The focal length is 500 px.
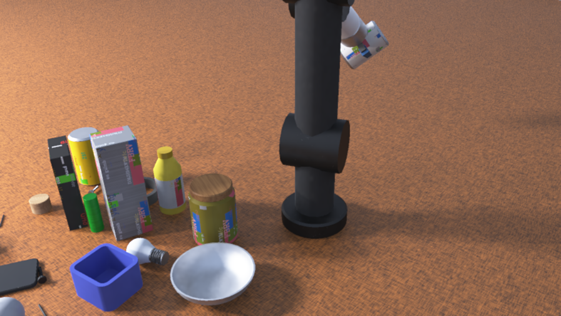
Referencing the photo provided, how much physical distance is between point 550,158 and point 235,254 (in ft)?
2.707

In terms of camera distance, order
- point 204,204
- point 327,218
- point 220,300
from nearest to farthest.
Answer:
1. point 220,300
2. point 204,204
3. point 327,218

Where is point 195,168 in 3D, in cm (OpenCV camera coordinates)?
(-20.5, 2.5, 120.6)

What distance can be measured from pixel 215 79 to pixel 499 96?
93.2 cm

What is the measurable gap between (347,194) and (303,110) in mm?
302

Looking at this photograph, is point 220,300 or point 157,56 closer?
point 220,300

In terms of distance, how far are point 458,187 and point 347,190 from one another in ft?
0.811

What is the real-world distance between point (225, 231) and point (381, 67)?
1111 millimetres

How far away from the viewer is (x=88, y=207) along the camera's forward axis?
0.961 meters

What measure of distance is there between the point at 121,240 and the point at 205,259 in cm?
19.2

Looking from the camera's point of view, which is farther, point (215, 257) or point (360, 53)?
point (360, 53)

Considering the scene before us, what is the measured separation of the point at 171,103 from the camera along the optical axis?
1.560 metres

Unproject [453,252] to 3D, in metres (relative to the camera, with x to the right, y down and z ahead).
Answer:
(0.320, 0.174, 0.921)

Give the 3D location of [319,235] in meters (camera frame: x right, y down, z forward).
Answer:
(0.075, 0.148, 0.954)

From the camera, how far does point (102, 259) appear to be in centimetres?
87.7

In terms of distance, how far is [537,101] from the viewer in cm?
152.2

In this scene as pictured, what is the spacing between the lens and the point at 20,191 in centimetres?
112.9

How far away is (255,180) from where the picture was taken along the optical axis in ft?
3.783

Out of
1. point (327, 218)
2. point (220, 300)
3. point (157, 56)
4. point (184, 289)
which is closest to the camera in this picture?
point (220, 300)

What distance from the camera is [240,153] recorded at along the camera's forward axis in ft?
4.149

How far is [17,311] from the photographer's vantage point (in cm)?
75.8

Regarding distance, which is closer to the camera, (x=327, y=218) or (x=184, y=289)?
(x=184, y=289)

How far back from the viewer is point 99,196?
1105mm
